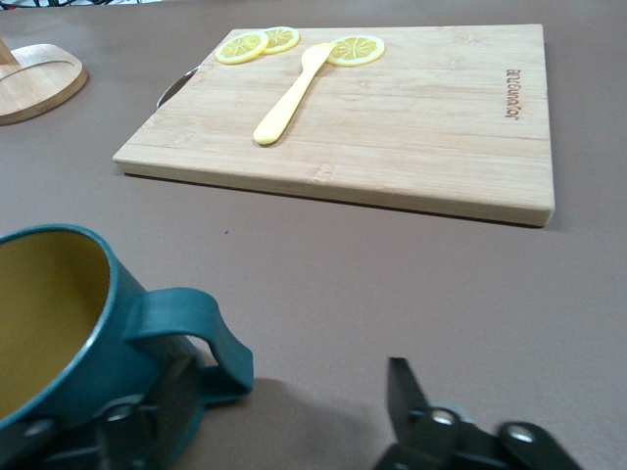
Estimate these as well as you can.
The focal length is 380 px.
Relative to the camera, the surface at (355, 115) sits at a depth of 30 centimetres.
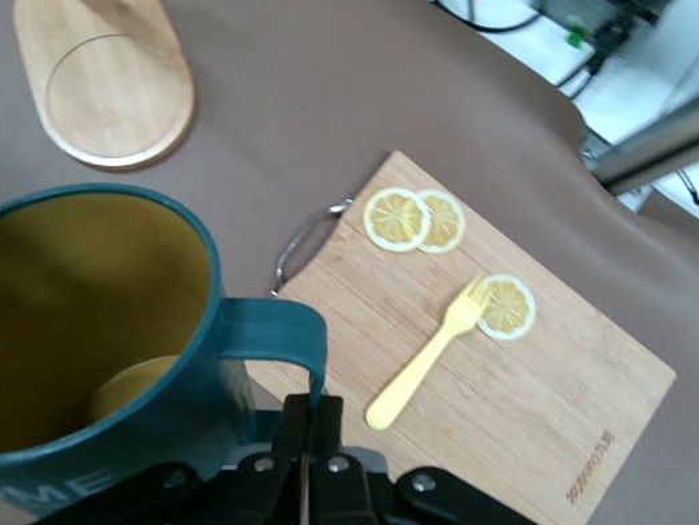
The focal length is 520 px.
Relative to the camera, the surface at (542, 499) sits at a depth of 44 centimetres.
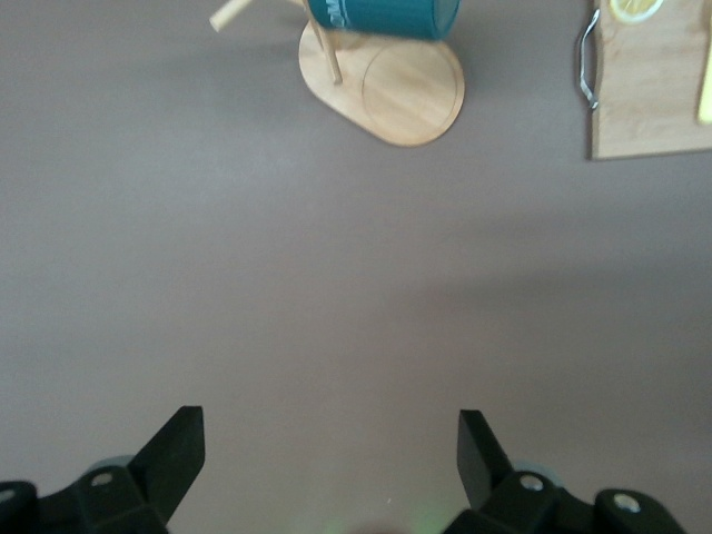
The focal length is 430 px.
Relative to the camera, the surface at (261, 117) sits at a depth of 57 centimetres.
